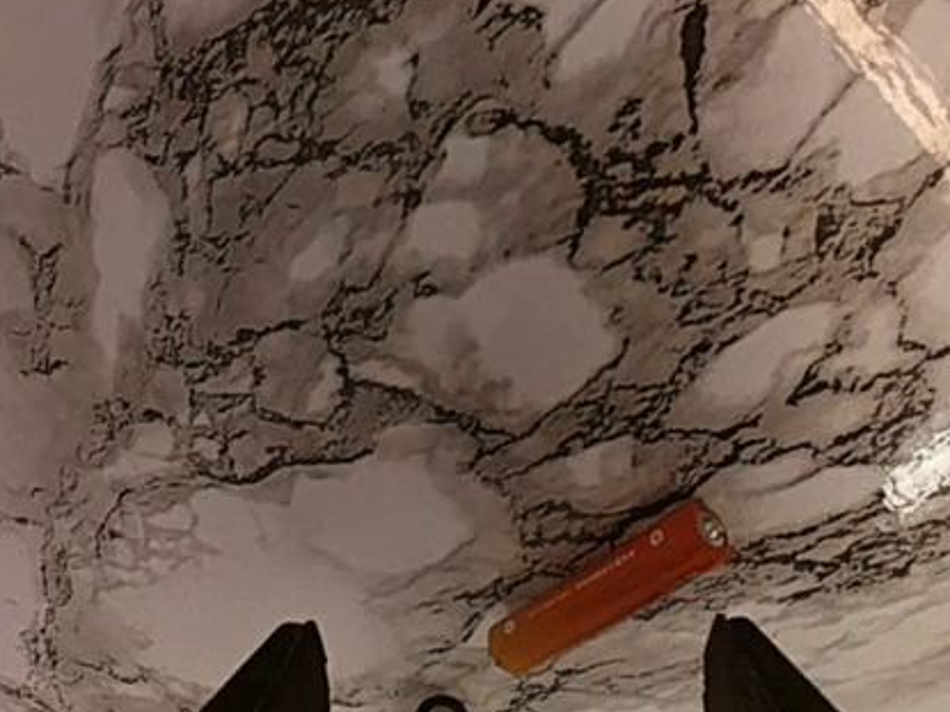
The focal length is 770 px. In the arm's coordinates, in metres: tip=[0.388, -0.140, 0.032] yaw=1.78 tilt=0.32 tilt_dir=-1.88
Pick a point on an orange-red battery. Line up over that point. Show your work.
Orange-red battery: at (687, 543)
Spot straight below the gripper: (550, 573)
Offset right in the picture ≈ 0.021 m
Offset up in the picture ≈ 0.011 m
Picture right, in the arm's axes = (cos(yaw), sin(yaw)) = (cos(1.78), sin(1.78)) = (-0.208, 0.978)
Picture up, in the arm's axes = (-sin(yaw), cos(yaw)) = (-0.978, -0.208)
Move = offset right × picture right + offset up × picture up = 0.021 × (-0.208, 0.978) + 0.011 × (-0.978, -0.208) = (-0.015, 0.018) m
New position = tip + move = (0.388, -0.140) + (-0.015, 0.018) = (0.373, -0.122) m
Distance to move = √((-0.015)² + 0.018²) = 0.023 m
Lined up before the move (within 0.02 m)? 0.023 ≥ 0.02, so no
